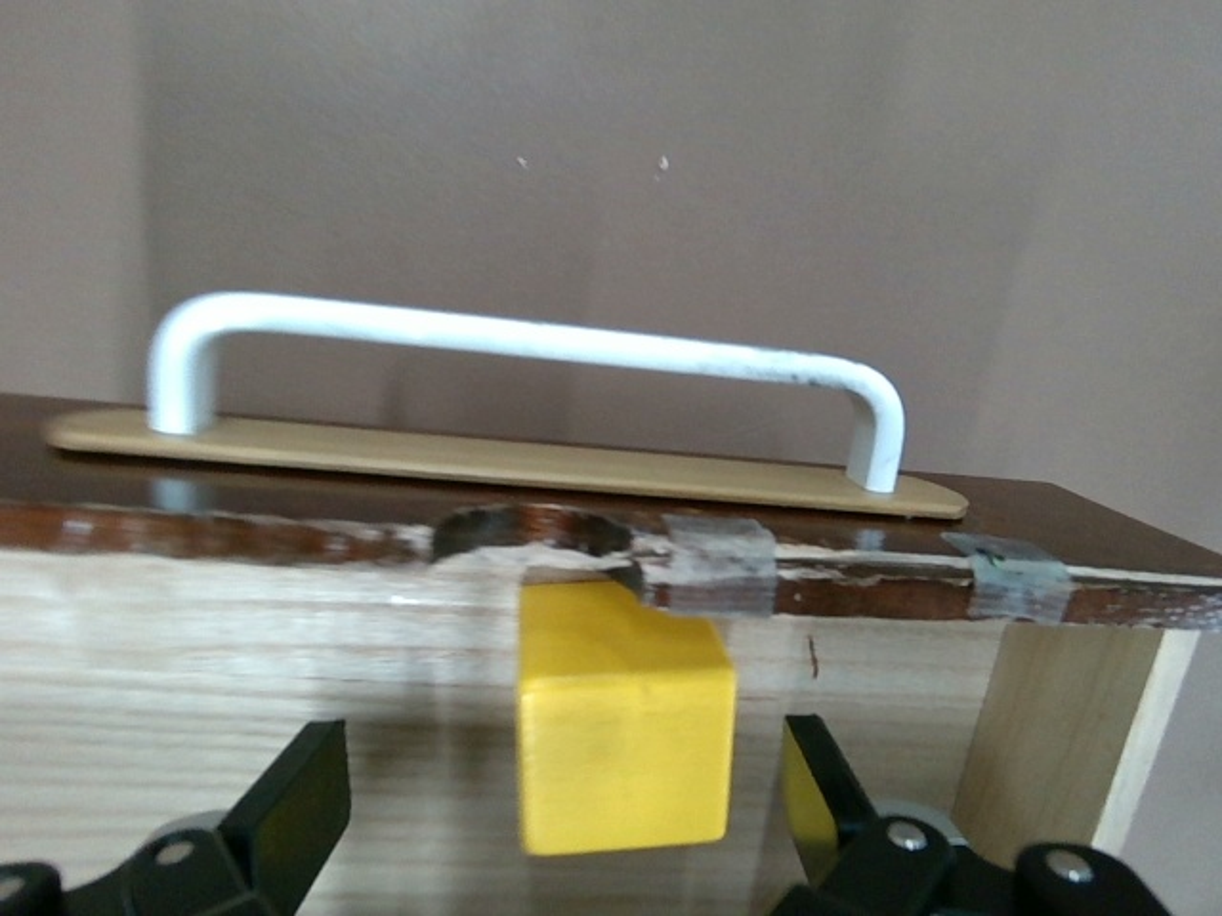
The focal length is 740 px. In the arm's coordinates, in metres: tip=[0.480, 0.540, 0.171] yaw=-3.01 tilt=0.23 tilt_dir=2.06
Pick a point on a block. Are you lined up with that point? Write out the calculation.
Block: at (623, 718)
Going straight down, the gripper lands at: (567, 729)
Offset right in the image ≈ 0.012 m
Offset up in the image ≈ 0.002 m
Image right, in the arm's axes = (cos(yaw), sin(yaw)) = (cos(-3.01), sin(-3.01)) = (-0.991, -0.131)
Image up, in the arm's axes = (-sin(yaw), cos(yaw)) = (0.131, -0.991)
Move = offset right × image right + offset up × image up = 0.012 × (-0.991, -0.131) + 0.002 × (0.131, -0.991) = (-0.012, -0.004) m
Goal = tip + move = (0.480, 0.540) + (-0.012, -0.004) = (0.468, 0.536) m
Length of the move = √((-0.012)² + (-0.004)²) = 0.013 m
Lined up (within 0.02 m)? 0.013 < 0.02, so yes
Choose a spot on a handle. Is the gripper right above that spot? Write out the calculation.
Handle: at (518, 342)
Going straight down, the gripper lands at: (567, 729)
Offset right in the image ≈ -0.007 m
Offset up in the image ≈ 0.083 m
Image right, in the arm's axes = (cos(yaw), sin(yaw)) = (cos(-3.01), sin(-3.01)) = (-0.991, -0.131)
Image up, in the arm's axes = (-sin(yaw), cos(yaw)) = (0.131, -0.991)
Move = offset right × image right + offset up × image up = -0.007 × (-0.991, -0.131) + 0.083 × (0.131, -0.991) = (0.018, -0.081) m
Goal = tip + move = (0.480, 0.540) + (0.018, -0.081) = (0.498, 0.459) m
Length of the move = √(0.018² + (-0.081)²) = 0.083 m
Lined up (within 0.02 m)? 0.083 ≥ 0.02, so no
